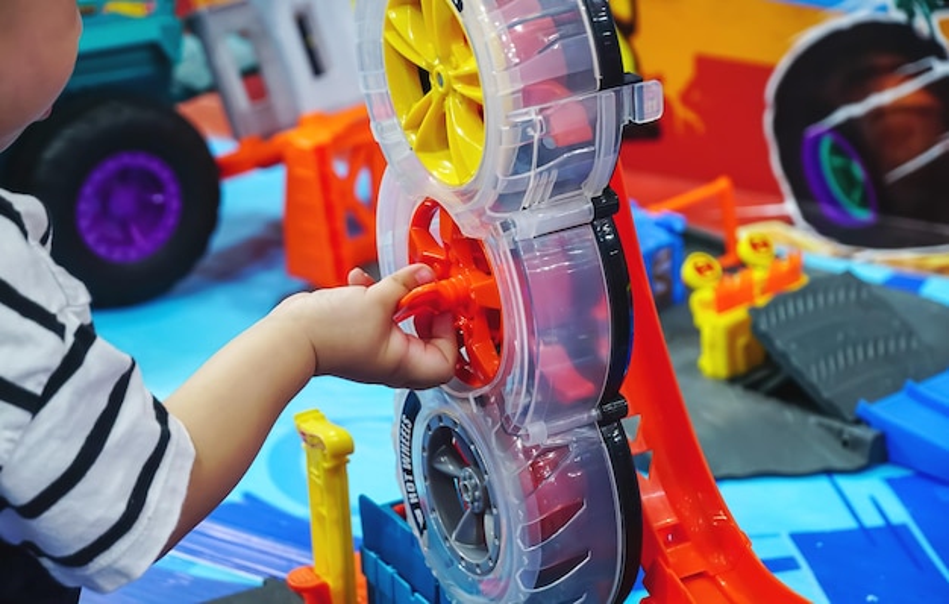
<question>Before I go further, how long is the transparent plastic casing near (531, 319)?
A: 15.5 cm
B: 7.3 cm
C: 3.5 cm</question>
<answer>A</answer>
<question>How far is the transparent plastic casing near (531, 319) from me, looking through this camera?
A: 20.5 cm
B: 85.3 cm
C: 10.1 cm
D: 41.8 cm</question>
<answer>B</answer>
